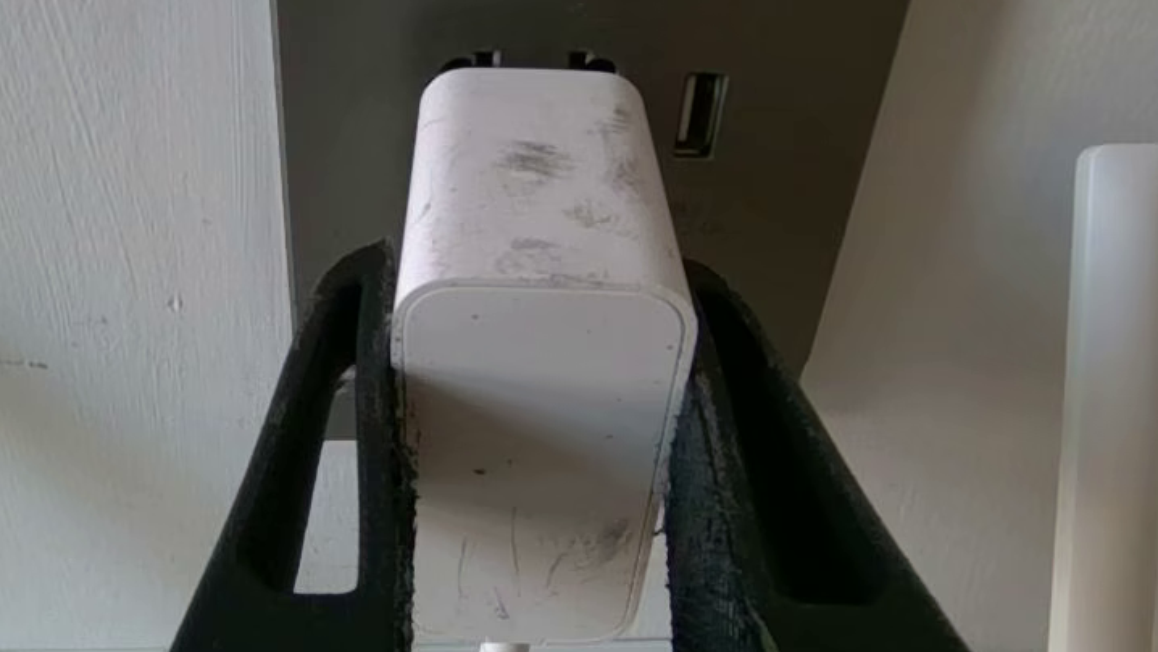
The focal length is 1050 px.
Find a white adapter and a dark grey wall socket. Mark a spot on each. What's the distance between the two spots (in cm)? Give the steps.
White adapter: at (542, 326), depth: about 10.1 cm
Dark grey wall socket: at (736, 4), depth: about 14.5 cm
Difference in the image plane: about 5.5 cm
Depth difference = 14.5 - 10.1 = 4.4 cm
Straight-line distance = sqrt(difference in the image plane^2 + depth difference^2) = sqrt(5.5^2 + 4.4^2) = 7.0 cm
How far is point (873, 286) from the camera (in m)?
0.182
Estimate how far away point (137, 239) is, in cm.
17.0
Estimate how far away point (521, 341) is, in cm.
10.2
